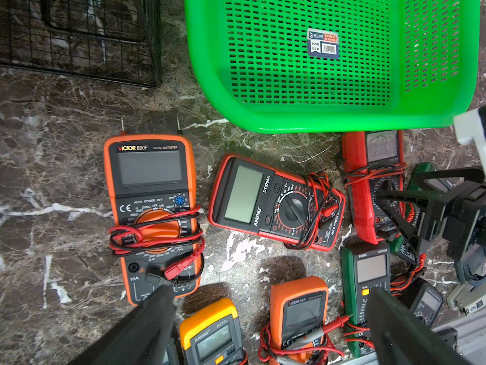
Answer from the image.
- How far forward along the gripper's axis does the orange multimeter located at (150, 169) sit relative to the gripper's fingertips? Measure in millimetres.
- The orange multimeter located at (150, 169): 127 mm.
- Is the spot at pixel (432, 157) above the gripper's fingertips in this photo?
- Yes.
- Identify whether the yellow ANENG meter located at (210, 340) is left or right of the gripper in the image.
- Left, as far as I can tell.
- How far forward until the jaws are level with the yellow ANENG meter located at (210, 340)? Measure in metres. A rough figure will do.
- That'd be 0.08 m.
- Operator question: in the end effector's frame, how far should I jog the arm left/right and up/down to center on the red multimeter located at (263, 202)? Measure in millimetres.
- The gripper should go 9 mm left and 49 mm down.
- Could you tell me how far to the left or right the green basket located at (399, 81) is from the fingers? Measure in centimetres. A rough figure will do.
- Best guess: 22 cm right.
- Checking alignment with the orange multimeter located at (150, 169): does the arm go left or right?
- Left, no doubt.
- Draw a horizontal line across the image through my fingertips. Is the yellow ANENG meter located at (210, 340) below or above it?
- The yellow ANENG meter located at (210, 340) appears below the fingertips in the image.
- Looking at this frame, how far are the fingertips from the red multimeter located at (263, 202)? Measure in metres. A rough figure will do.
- I estimate 0.16 m.
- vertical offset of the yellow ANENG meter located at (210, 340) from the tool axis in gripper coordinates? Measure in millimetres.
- Go 179 mm down.
